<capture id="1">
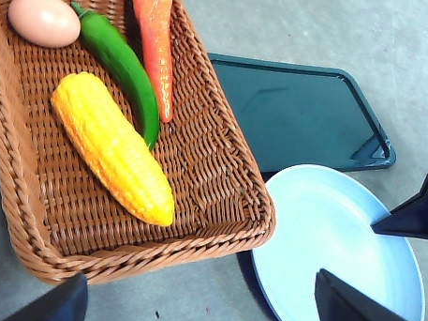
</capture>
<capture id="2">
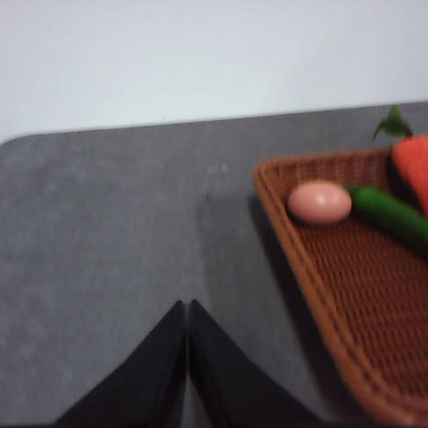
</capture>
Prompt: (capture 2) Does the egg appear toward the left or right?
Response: Right.

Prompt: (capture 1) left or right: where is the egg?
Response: Left.

